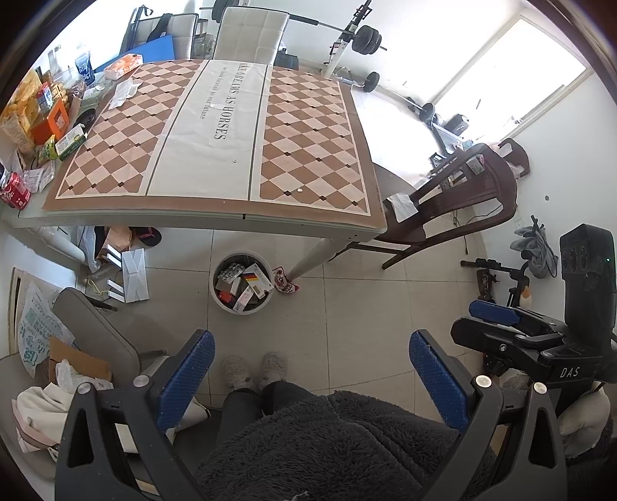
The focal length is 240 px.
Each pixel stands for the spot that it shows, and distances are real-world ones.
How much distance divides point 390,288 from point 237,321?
898mm

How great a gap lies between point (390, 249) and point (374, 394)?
80.6 centimetres

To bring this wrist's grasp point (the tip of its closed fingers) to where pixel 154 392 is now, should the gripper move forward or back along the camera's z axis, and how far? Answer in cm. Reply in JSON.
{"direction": "back", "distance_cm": 6.0}

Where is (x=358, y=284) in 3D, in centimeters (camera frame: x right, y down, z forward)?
(27.1, 12.3, 130.9)

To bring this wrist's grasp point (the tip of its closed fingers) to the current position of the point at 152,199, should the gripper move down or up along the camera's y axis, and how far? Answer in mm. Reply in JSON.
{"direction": "up", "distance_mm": 157}

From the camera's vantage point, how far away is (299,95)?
1.978 feet

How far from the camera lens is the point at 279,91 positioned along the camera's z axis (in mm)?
581

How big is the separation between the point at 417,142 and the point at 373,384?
2369 mm

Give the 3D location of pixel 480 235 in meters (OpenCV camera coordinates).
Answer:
(1.700, -0.274, 1.910)

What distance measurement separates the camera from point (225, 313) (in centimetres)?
105.2

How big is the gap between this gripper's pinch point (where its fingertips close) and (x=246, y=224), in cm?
36.3

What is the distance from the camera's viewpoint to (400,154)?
1.925 m

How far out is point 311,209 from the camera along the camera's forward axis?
478mm

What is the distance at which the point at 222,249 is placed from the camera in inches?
44.98

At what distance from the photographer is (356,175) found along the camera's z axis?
1.825ft

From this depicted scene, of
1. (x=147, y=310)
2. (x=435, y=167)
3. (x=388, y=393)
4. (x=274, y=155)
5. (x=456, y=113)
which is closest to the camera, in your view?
(x=274, y=155)

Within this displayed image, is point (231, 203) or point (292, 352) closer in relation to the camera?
point (231, 203)

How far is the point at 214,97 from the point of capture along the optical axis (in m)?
0.495

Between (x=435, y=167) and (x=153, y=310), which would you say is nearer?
(x=153, y=310)

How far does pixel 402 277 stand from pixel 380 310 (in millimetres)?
290

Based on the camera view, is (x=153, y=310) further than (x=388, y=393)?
No

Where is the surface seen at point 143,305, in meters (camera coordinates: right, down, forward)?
(-0.799, 0.207, 0.920)

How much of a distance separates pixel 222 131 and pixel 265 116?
5.09 inches

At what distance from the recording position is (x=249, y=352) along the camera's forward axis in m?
1.030

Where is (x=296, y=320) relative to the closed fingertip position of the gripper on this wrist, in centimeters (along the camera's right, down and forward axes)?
(-6.7, 25.1, 101.7)

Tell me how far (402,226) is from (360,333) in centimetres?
60.5

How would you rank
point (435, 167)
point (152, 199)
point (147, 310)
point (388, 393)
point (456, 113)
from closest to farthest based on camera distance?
point (152, 199)
point (147, 310)
point (388, 393)
point (435, 167)
point (456, 113)
